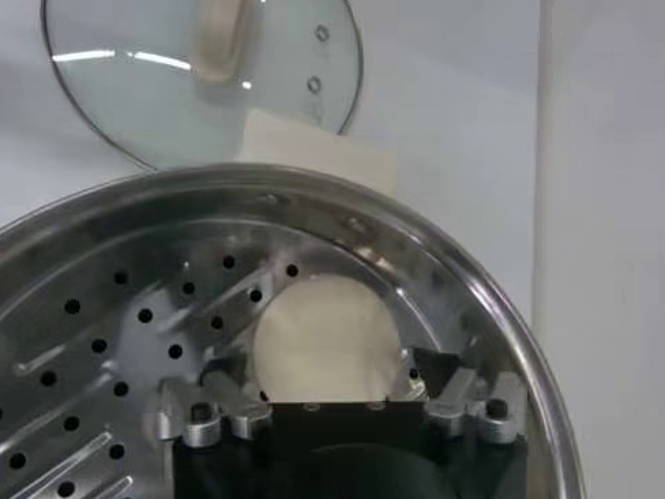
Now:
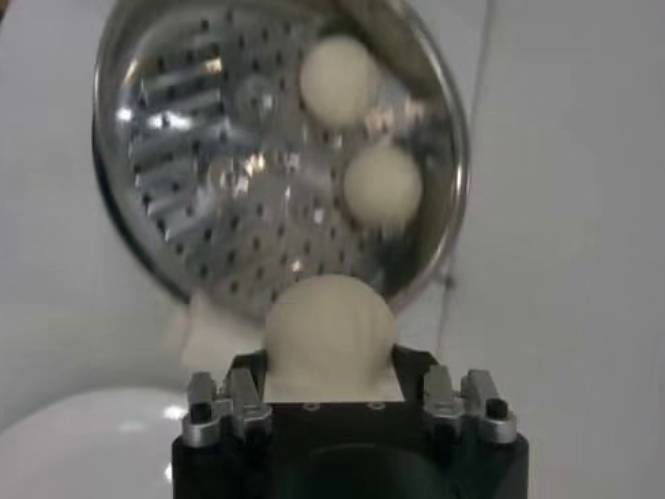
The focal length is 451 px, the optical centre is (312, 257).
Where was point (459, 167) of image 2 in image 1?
out of view
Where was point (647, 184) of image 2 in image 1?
out of view
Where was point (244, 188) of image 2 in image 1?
out of view
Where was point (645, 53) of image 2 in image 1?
out of view
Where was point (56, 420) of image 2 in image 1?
out of view
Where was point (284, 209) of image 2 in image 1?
out of view
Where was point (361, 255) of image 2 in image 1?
out of view
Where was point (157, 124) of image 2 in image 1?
out of view
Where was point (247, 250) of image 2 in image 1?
out of view
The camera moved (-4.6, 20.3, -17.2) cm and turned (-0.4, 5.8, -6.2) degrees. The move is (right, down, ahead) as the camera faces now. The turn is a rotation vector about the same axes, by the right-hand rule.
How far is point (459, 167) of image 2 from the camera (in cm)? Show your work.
Match in image 1: out of view, so can't triangulate
Estimated depth: about 39.1 cm
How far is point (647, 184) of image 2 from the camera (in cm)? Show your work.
Match in image 1: out of view, so can't triangulate
Estimated depth: about 46.1 cm
